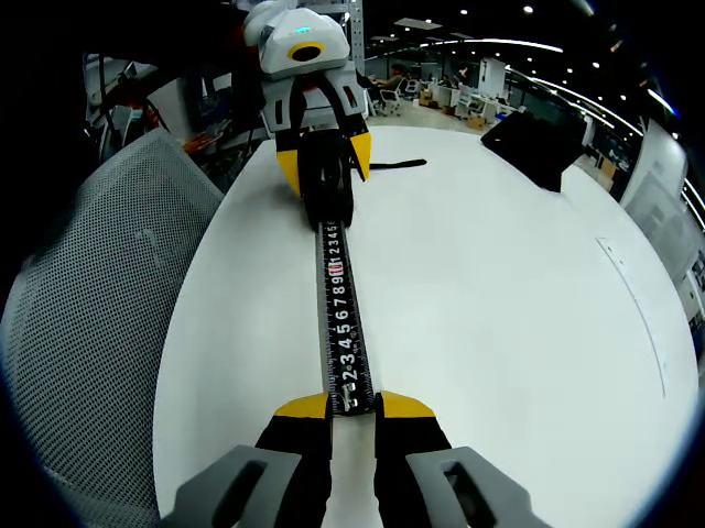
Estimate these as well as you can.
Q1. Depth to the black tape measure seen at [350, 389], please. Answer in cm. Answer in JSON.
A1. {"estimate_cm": 11.6}

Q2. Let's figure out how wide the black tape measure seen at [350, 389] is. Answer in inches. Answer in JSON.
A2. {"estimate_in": 0.9}

